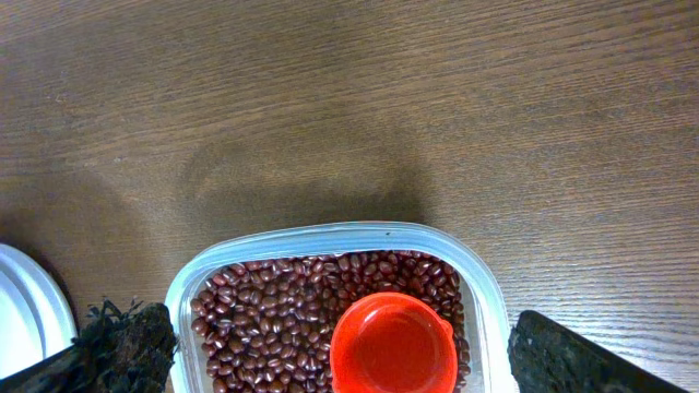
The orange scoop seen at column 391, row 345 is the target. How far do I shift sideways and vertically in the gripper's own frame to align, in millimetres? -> Right by 22 millimetres and down by 67 millimetres
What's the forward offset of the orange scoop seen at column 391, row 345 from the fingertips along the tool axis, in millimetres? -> 55 millimetres
